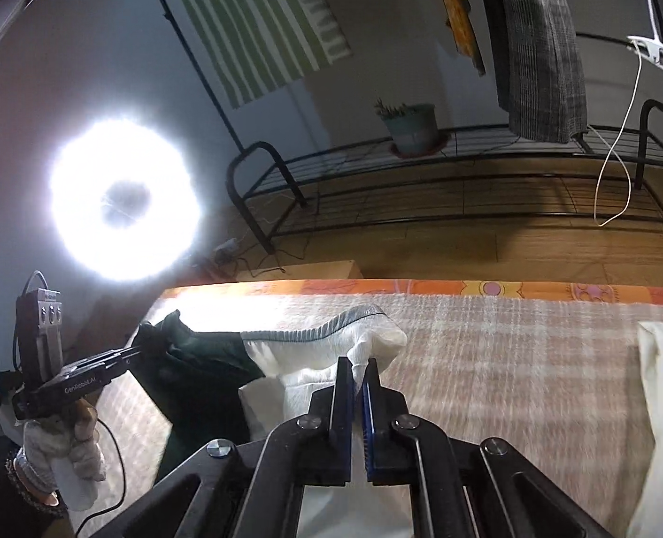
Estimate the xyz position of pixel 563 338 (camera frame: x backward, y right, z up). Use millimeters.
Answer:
(-182, 196, -56)

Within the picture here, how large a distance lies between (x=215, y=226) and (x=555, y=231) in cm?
168.6

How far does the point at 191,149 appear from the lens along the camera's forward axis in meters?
1.541

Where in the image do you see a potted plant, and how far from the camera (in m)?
(411,125), 0.685 m

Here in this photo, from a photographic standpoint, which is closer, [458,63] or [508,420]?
[508,420]

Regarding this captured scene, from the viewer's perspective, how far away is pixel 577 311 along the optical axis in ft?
0.625

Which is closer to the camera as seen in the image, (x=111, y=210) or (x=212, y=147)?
(x=111, y=210)

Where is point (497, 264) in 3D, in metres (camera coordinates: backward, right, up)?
(-0.677, 0.437, 0.017)

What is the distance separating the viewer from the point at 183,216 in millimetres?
467

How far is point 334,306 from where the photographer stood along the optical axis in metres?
0.325

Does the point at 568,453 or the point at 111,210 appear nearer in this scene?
the point at 568,453

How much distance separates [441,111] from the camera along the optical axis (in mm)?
969

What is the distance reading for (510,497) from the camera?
0.128 feet

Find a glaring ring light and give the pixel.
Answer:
(123, 203)

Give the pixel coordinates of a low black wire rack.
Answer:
(442, 189)

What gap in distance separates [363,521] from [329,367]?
0.416 feet

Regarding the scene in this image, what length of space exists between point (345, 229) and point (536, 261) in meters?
0.643

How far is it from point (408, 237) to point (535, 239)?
39.6 cm

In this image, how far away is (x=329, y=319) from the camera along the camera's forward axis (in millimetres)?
314

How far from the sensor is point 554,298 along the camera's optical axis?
212 millimetres
